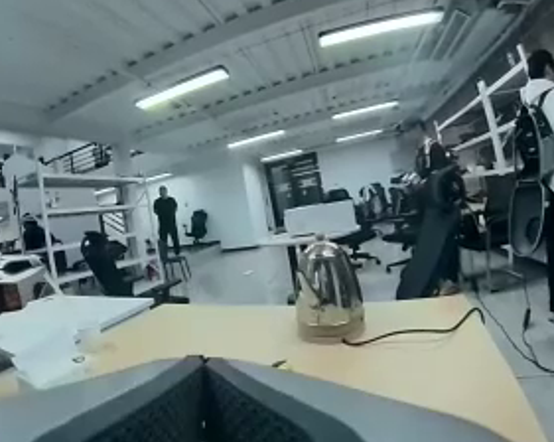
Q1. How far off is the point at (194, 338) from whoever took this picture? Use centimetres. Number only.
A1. 73.3

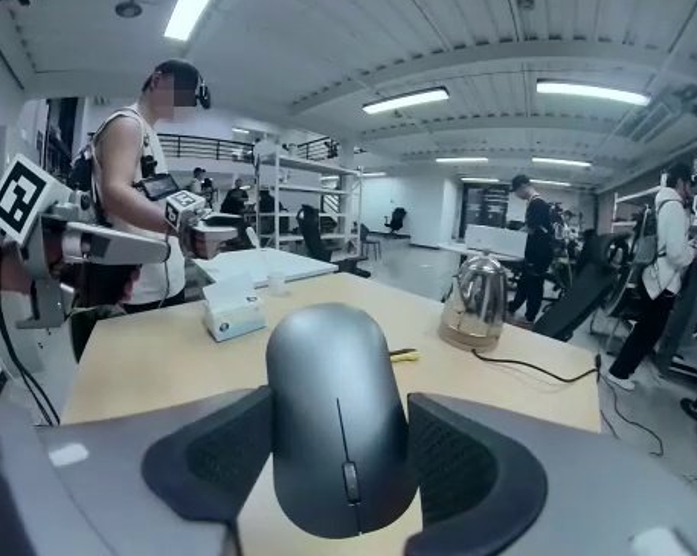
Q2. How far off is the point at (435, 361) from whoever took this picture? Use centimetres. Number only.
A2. 45.4

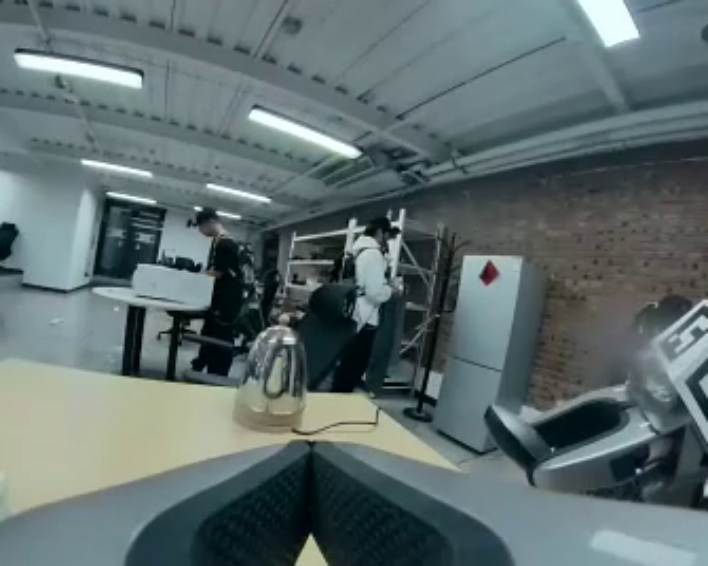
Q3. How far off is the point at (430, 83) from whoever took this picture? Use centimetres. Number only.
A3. 241.7

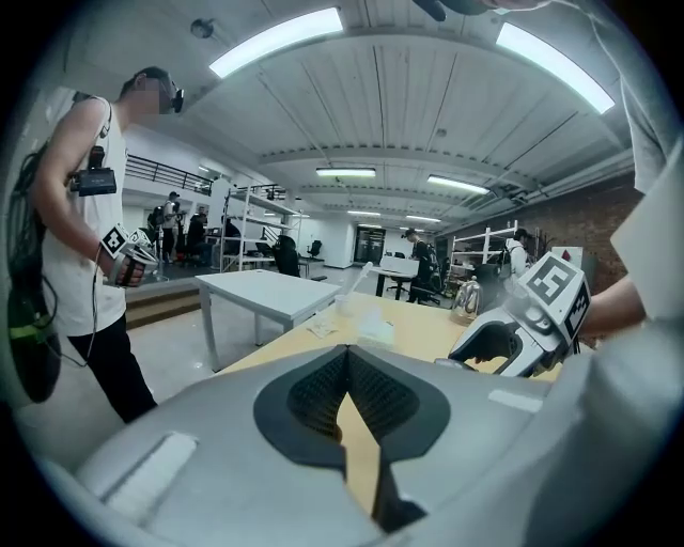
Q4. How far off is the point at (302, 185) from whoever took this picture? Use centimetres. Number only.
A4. 432.3

